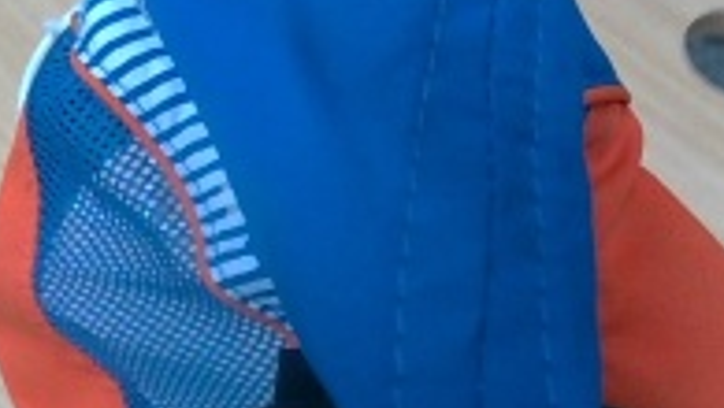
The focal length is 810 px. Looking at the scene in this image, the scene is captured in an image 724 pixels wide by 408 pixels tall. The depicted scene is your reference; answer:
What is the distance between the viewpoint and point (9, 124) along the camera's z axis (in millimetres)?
341

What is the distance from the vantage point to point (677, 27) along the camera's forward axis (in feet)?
1.247

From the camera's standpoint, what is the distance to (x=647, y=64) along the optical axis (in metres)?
0.369

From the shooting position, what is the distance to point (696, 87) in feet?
1.195

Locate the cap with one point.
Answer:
(354, 176)

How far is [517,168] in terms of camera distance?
0.083 m
